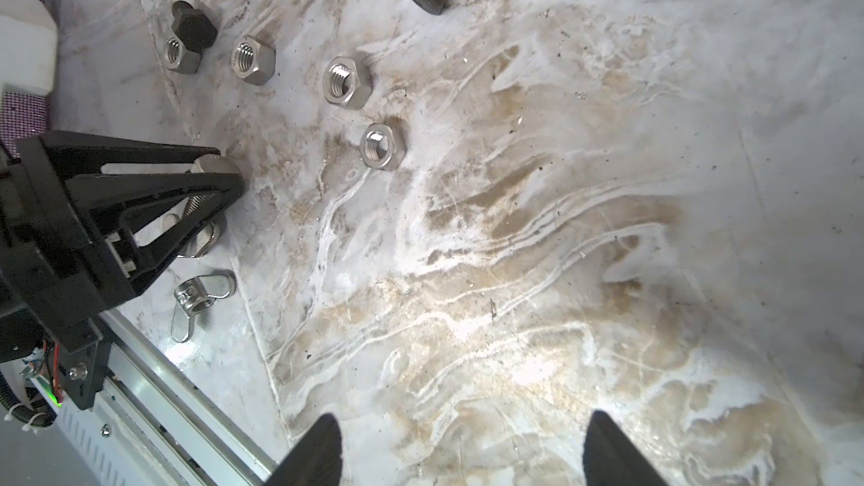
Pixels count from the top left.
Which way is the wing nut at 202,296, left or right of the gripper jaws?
left
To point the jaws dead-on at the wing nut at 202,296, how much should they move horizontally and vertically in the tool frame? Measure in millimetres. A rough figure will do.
172 millimeters left, 73 millimeters down
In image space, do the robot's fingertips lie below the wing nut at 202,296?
yes
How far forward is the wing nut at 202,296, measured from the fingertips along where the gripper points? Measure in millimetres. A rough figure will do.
142 millimeters
